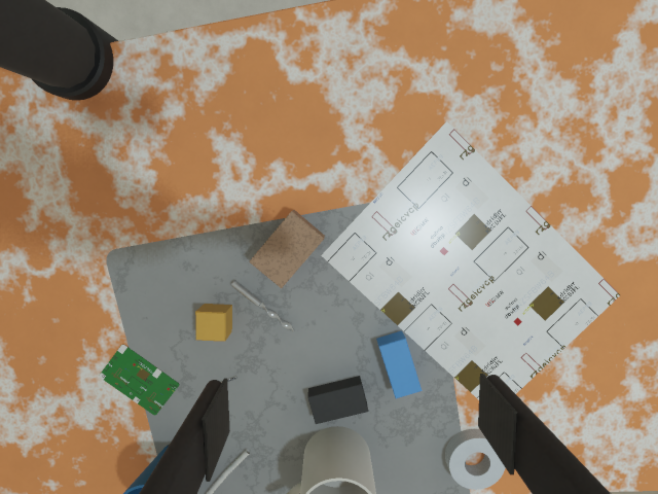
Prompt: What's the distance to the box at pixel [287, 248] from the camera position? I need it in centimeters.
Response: 43.5 cm.

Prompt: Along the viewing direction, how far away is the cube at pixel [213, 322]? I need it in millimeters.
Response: 447 mm.

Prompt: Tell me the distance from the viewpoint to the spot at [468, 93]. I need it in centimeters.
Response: 44.5 cm.

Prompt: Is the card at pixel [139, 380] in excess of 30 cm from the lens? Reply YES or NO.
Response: YES.

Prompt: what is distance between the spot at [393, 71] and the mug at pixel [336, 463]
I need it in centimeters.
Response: 43.7 cm.

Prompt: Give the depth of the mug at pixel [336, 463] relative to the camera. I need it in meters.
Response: 0.433 m.

